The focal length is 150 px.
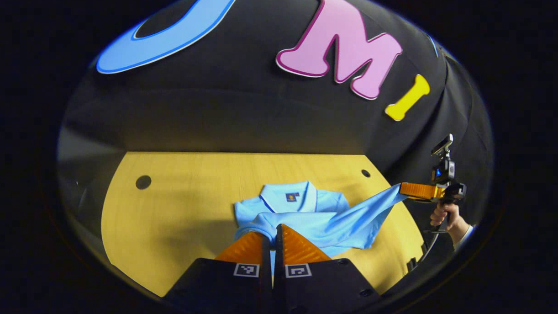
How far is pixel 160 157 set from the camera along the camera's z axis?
13.56 inches

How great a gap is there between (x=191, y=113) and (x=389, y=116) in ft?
2.049

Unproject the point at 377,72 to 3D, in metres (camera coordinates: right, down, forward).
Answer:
(0.253, -0.245, 0.247)

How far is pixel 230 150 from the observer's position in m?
0.397

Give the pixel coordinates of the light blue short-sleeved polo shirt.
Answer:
(302, 212)

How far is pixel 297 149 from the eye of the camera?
490 millimetres

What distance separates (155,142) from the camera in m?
0.282

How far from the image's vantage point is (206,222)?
0.855 feet

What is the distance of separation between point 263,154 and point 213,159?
0.168 metres

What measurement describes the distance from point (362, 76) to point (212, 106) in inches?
13.75

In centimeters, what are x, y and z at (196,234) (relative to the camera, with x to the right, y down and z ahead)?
(-17.4, 18.5, 23.0)

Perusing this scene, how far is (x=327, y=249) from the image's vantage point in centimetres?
24.6

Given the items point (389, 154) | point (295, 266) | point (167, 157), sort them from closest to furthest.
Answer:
1. point (295, 266)
2. point (167, 157)
3. point (389, 154)

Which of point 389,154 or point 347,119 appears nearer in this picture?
point 347,119

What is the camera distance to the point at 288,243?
9.6cm

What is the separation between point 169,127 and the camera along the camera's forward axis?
259 mm

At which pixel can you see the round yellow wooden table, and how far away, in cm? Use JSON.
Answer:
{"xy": [175, 208], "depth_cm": 25.9}

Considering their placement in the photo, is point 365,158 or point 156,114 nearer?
point 156,114

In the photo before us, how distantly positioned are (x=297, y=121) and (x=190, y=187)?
0.333 metres
